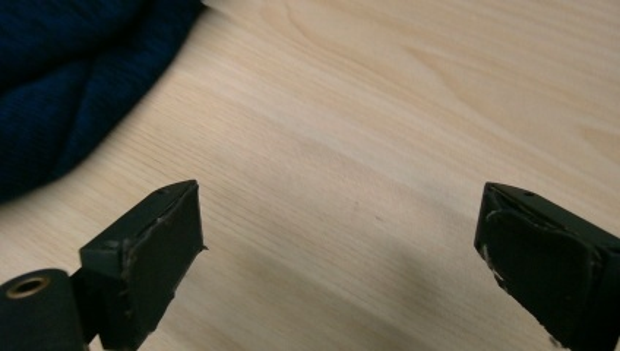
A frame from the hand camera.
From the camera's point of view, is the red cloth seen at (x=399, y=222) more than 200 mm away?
The camera can't see the red cloth from here.

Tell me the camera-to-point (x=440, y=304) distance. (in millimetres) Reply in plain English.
Looks like 114 mm.

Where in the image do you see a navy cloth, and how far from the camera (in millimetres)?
(x=72, y=81), 130 mm

